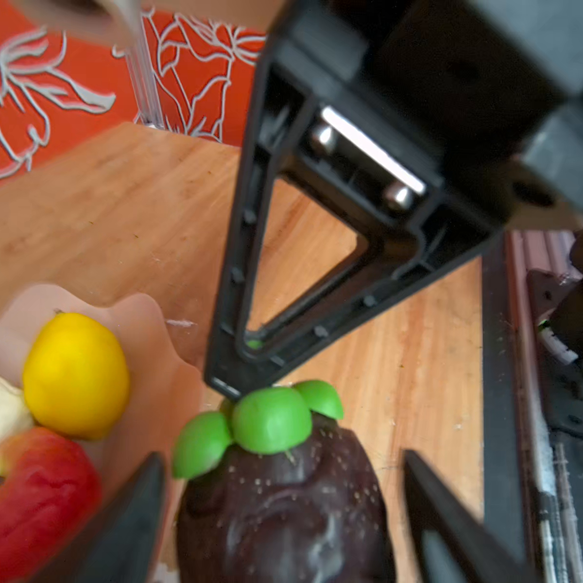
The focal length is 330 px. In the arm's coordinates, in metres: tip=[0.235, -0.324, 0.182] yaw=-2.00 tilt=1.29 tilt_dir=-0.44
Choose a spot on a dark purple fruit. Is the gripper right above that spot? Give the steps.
Dark purple fruit: pixel (281, 515)
Where the gripper would land: (278, 469)
Error right in the image ≈ 0.000 m
Error up in the image ≈ -0.014 m
Image right, in the arm's axes = (cos(yaw), sin(yaw)) = (cos(-2.00), sin(-2.00)) = (-0.416, -0.909)
Image up, in the arm's axes = (-sin(yaw), cos(yaw)) = (0.909, -0.416)
Move = error right × image right + error up × image up = 0.000 × (-0.416, -0.909) + (-0.014) × (0.909, -0.416) = (-0.013, 0.006) m
Goal = tip + move = (0.235, -0.324) + (-0.013, 0.006) = (0.222, -0.318) m
Length of the move = √((-0.013)² + 0.006²) = 0.014 m
Lined up (within 0.02 m)? 0.014 < 0.02, so yes
